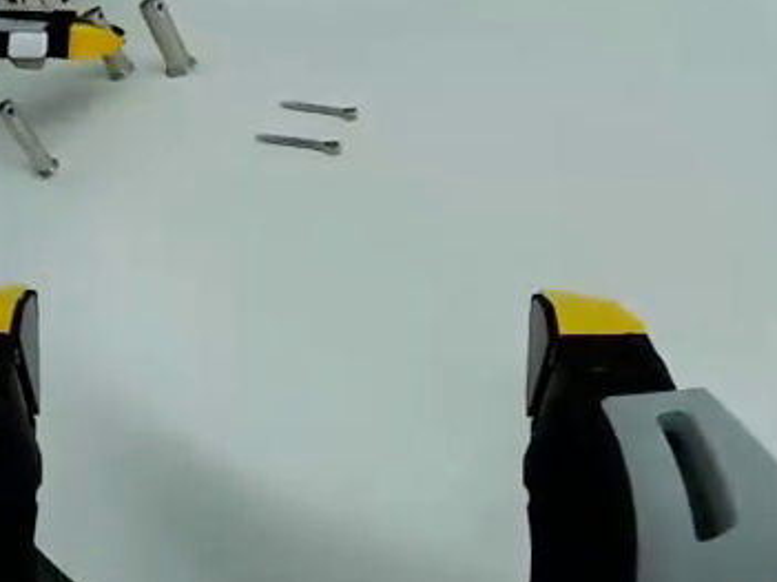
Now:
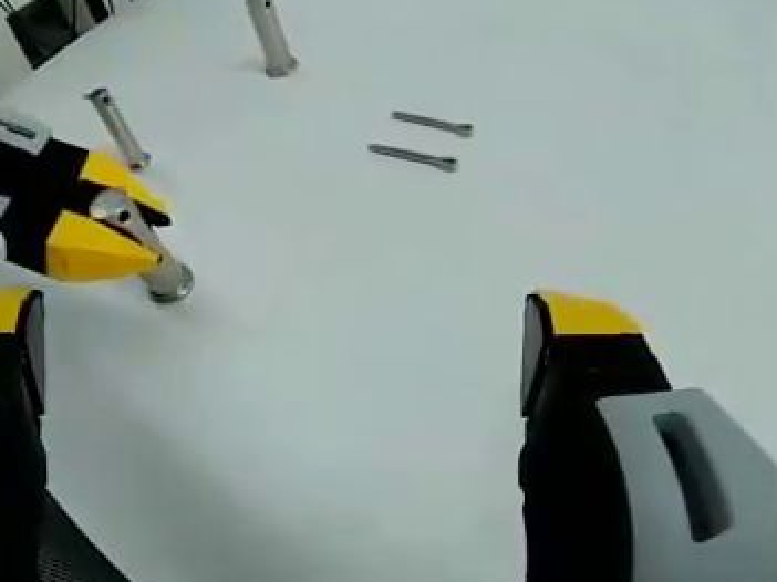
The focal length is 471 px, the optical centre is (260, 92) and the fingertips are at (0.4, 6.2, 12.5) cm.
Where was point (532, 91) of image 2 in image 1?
[424, 73]
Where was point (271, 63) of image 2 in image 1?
[169, 63]
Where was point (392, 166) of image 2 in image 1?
[278, 155]
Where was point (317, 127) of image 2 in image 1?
[212, 123]
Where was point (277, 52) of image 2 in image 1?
[174, 52]
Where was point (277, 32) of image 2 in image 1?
[173, 32]
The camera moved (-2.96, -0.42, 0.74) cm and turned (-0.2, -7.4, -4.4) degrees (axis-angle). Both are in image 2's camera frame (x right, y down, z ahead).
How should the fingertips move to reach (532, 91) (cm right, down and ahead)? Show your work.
Match in image 1: (424, 73)
Lens distortion: too large to triangulate
Depth ≈ 25.5 cm
Right of the camera ≈ 16.7 cm
Down from the camera ≈ 0.0 cm
From the fingertips = (right, down, depth) - fingertips = (16.7, 0.0, 25.5) - (0.4, 6.2, 12.5) = (16.3, -6.2, 13.0) cm
Between the fingers? no
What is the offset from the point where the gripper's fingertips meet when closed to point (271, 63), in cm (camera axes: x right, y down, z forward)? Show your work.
Match in image 1: (169, 63)
Lens distortion: small
With the camera's turn undone = (169, 63) rotated by (0.2, 7.4, 4.4) degrees = (233, 57)
Disparity in x = 233 - 271 = -38 px
Pixels from centre = 233 - 260 = -27 px
Depth = (focal length · move right - pixels from centre · move ahead) / disparity = (471 · (-2.96) - (-27) · 0.74) / (-38) = (-1394.16 - (-19.98)) / (-38) = -1374.18 / (-38) = 36.2 cm
Right of the camera = (x - centre x) · depth / focal length = (271 - 260) · 36.2 / 471 = 0.8 cm
Down from the camera = (y - centre y) · depth / focal length = (63 - 92) · 36.2 / 471 = -2.2 cm
From the fingertips = (right, down, depth) - fingertips = (0.8, -2.2, 36.2) - (0.4, 6.2, 12.5) = (0.4, -8.4, 23.7) cm
Between the fingers? no
